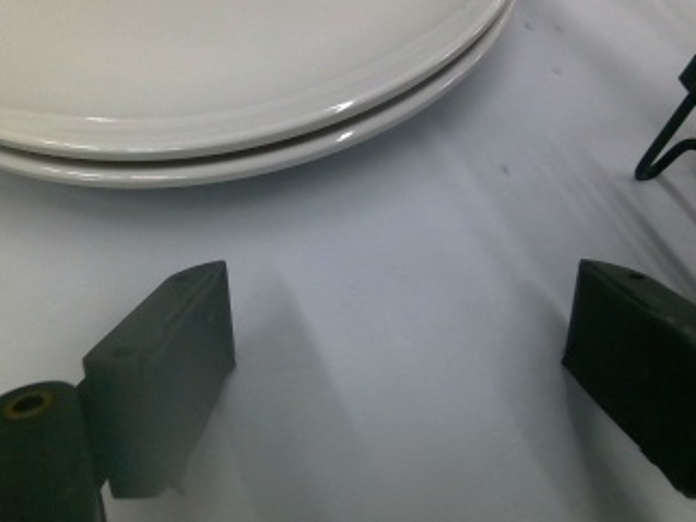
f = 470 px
Find the difference in distance from the camera, the spot at (190, 29) versus the spot at (679, 162). [cm]
2.7 cm
How far does the spot at (190, 29) sit from the spot at (599, 144)?
A) 13.2 cm B) 26.8 cm
A
How far is the spot at (314, 85) from me, looking through this camera?
A) 7.0 cm B) 14.0 cm
B
If you measured from the camera, would the spot at (599, 144) or the spot at (629, 379) be closer?
A) the spot at (599, 144) B) the spot at (629, 379)
B
From the camera, how far is the spot at (490, 288)?
A) 19.1 cm B) 11.2 cm
B
Compute the norm of the vector from the spot at (314, 85) to the spot at (473, 394).
A) 4.9 cm B) 9.7 cm C) 2.5 cm D) 1.3 cm
B
At what distance from the camera does the spot at (473, 394) appear?
A) 10.1 cm B) 19.1 cm
A
Between the spot at (490, 288) and the spot at (679, 162), what's the distance?
A) 19.4 cm B) 6.9 cm C) 4.1 cm D) 11.6 cm
B
